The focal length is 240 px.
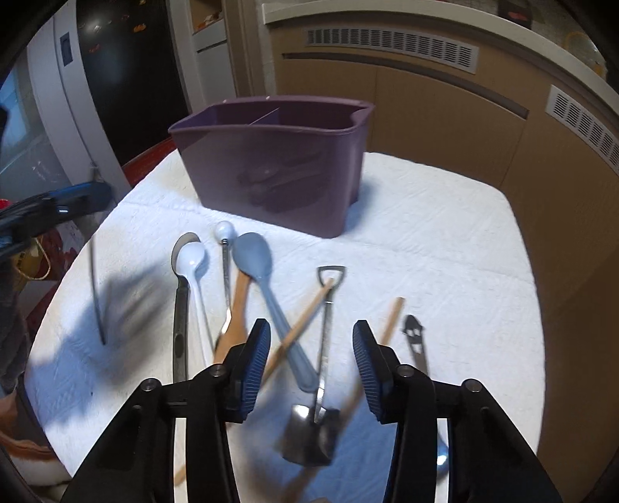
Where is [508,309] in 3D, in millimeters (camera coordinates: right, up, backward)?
(185, -44, -162)

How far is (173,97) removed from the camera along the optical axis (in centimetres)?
154.4

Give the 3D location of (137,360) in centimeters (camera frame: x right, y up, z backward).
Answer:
(-14.8, -8.5, -15.3)

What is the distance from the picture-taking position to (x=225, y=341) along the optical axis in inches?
6.26

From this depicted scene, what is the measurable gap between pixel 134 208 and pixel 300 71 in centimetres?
81.3

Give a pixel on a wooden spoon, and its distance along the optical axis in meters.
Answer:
[235, 309], 0.176 meters

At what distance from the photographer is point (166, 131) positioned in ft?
5.691

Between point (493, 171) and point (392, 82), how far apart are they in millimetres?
379

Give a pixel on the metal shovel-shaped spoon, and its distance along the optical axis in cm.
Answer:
(323, 360), 15.5 cm

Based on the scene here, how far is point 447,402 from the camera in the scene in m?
0.061

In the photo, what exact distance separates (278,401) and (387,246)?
16.0cm

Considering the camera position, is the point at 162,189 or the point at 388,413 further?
the point at 162,189

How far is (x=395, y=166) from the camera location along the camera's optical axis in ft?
0.950

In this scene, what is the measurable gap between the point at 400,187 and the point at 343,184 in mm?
124

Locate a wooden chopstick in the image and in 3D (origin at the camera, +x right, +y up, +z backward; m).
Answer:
[298, 329], at (-0.008, -0.048, -0.166)

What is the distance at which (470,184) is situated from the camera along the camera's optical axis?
0.884ft

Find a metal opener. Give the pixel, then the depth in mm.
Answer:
(415, 341), 158 mm

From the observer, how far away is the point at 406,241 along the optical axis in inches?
8.41

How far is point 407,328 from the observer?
165 millimetres

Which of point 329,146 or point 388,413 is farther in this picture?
point 329,146

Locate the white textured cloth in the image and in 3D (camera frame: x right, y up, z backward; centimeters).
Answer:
[426,239], at (11.4, 2.2, -21.4)

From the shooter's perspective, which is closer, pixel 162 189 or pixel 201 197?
pixel 201 197

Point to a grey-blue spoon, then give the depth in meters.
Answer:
(255, 255), 0.194 meters
